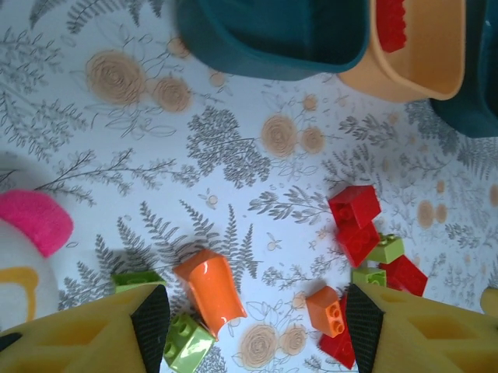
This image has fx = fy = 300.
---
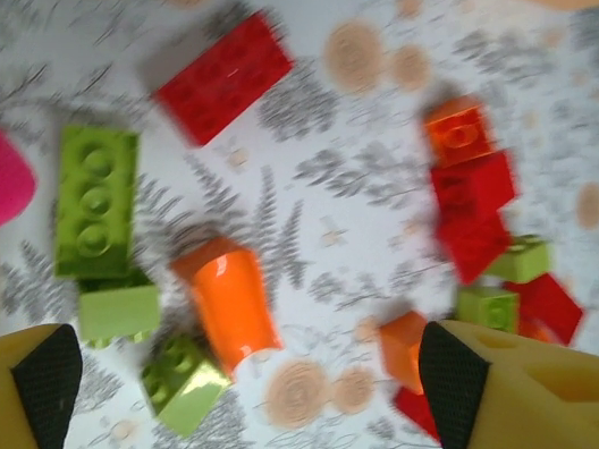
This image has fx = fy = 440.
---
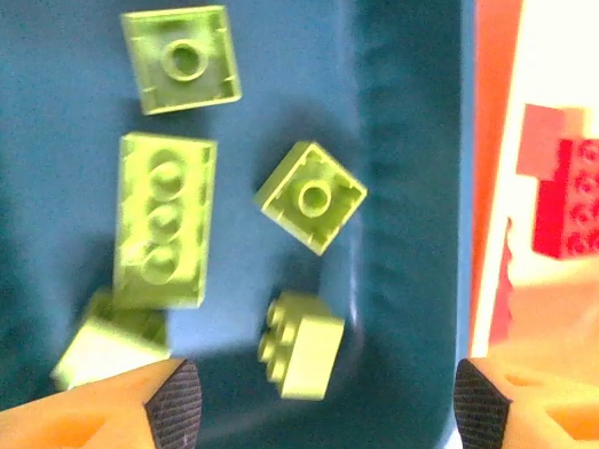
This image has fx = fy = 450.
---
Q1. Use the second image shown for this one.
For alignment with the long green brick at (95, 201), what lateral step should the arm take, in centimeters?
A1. 6.4 cm left, roughly.

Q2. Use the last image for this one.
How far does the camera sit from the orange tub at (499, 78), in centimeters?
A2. Around 15.6 cm.

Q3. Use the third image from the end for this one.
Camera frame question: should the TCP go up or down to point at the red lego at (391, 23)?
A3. In the picture, up.

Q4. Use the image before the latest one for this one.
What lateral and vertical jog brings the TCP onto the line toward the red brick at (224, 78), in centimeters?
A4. Shift 1.0 cm left and 2.6 cm up.

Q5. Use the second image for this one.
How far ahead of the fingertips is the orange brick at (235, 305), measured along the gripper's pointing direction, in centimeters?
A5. 8.8 cm.

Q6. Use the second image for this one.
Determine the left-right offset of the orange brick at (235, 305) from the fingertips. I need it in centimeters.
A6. It's 0.5 cm left.

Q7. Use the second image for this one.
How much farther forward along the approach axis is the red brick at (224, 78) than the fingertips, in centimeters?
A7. Something like 13.0 cm.

